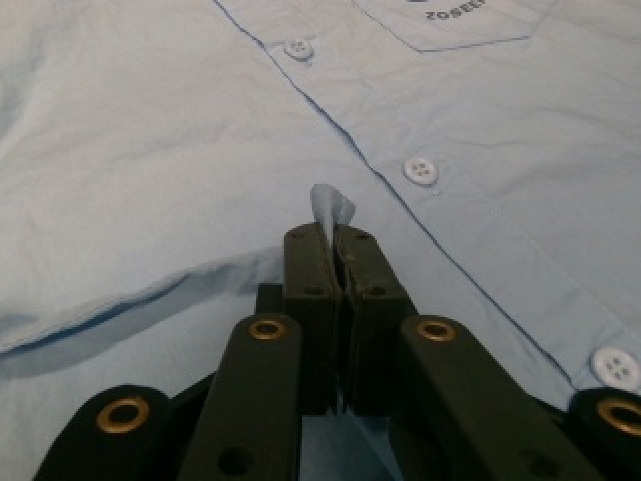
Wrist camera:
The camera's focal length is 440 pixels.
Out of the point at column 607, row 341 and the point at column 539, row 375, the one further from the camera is the point at column 607, row 341.
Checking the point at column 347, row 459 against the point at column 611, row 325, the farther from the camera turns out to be the point at column 611, row 325.
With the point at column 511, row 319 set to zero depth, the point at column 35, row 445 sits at -4 centimetres.
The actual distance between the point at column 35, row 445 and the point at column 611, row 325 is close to 15 centimetres.
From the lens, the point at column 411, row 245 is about 14 centimetres away.
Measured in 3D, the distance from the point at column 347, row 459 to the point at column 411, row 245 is 7 centimetres.
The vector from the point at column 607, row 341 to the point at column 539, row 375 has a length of 4 centimetres.
